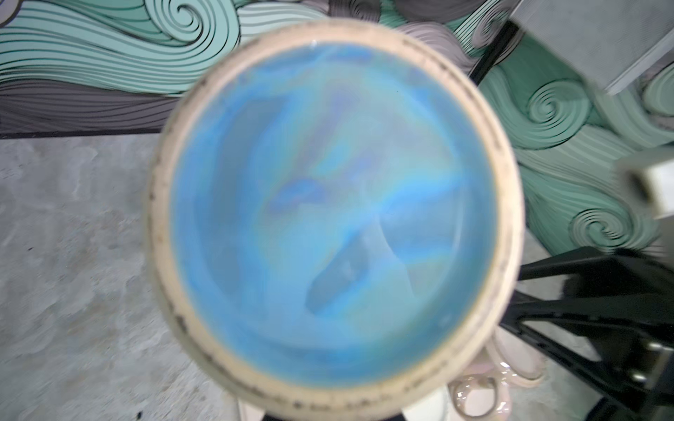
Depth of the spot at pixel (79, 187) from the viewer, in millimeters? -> 386 millimeters
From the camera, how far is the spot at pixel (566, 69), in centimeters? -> 57 centimeters
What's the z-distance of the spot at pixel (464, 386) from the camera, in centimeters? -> 34 centimeters
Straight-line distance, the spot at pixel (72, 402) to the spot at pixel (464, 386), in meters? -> 0.49 meters
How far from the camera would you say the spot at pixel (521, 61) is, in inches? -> 25 inches
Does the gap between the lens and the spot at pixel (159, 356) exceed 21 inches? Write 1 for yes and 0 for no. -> 0
